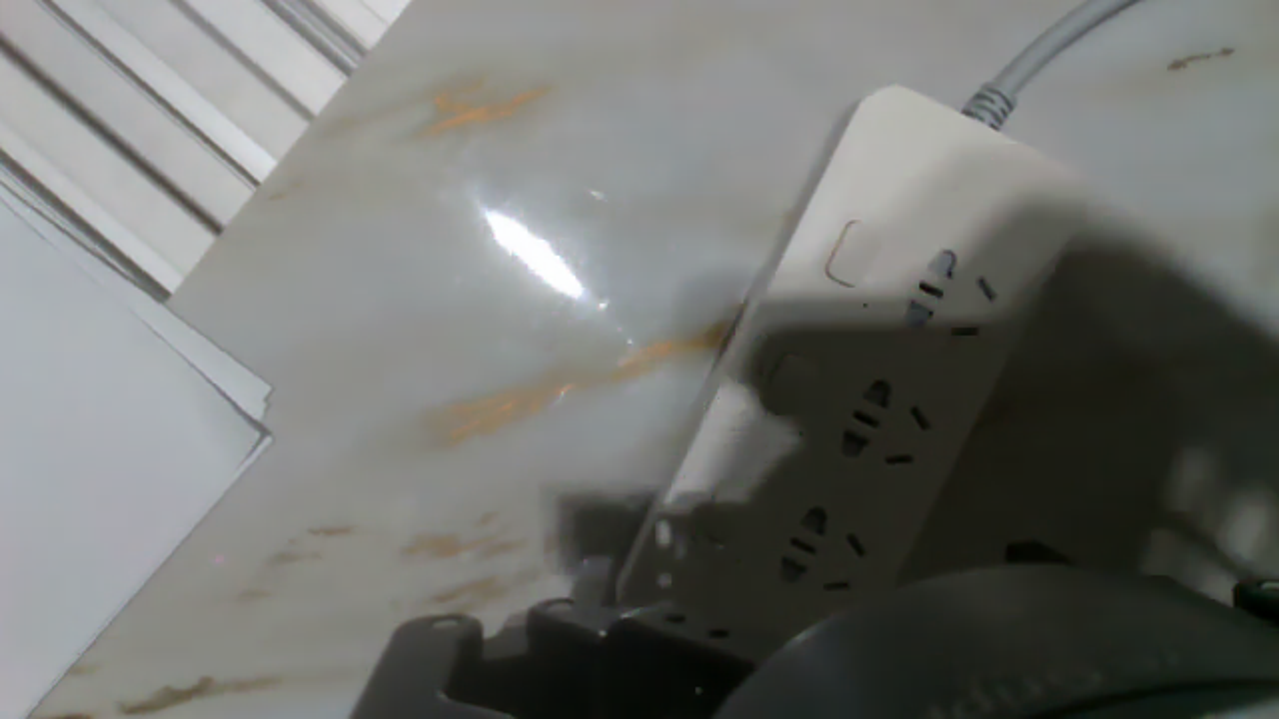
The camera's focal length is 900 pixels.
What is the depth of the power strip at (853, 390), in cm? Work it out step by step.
Physical size ≈ 7.4 cm
Endpoints: (736, 330), (960, 445)
Apparent size = √((960 − 736)² + (445 − 330)²) = 252 px
Distance = focal length × physical size / apparent size = 900 × 7.4 / 252 = 26.4 cm
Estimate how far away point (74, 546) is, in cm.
28.7
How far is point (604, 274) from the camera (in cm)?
28.7
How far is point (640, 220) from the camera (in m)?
0.29
